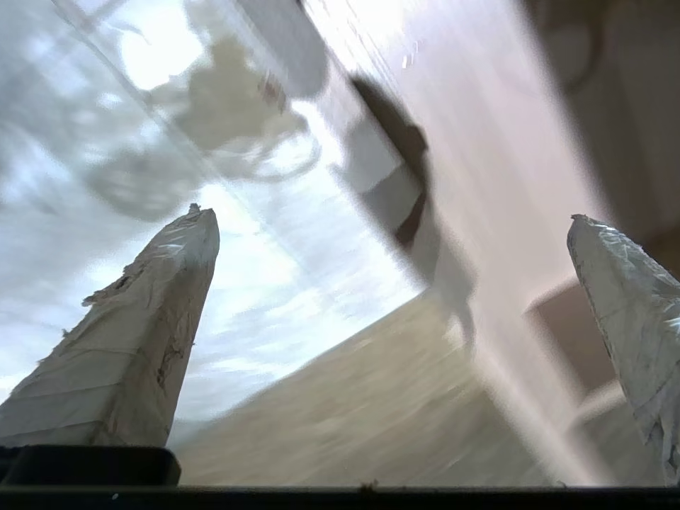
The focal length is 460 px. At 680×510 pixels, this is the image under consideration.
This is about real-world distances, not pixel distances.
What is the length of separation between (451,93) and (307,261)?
37.2 centimetres

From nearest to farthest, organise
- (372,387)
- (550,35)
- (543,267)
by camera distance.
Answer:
(550,35)
(543,267)
(372,387)

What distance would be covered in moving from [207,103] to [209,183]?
0.098 m

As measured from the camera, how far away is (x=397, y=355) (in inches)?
26.42

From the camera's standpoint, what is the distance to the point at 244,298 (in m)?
0.666

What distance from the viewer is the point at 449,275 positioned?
1.307 ft

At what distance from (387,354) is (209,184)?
351 mm

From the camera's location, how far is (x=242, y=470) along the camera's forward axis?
71.6cm

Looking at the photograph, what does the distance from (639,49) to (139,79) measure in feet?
1.576

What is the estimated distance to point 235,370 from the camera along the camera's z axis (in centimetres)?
73.4

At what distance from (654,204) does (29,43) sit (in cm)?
63.1

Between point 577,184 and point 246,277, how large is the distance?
1.447ft

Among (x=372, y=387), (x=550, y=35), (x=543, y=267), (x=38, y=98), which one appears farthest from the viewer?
(x=372, y=387)

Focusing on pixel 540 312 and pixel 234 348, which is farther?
pixel 234 348

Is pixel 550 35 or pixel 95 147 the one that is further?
pixel 95 147

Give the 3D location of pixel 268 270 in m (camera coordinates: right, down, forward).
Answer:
(-0.099, 0.021, 0.648)

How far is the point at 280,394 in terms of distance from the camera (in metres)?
0.771

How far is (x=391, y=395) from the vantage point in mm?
625

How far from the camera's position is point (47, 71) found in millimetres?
500

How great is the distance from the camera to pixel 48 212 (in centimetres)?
57.5

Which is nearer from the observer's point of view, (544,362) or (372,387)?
(544,362)

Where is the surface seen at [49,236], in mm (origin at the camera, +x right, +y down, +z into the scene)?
(-368, -24, 591)

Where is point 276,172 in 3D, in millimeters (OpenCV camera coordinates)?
(-79, -104, 579)
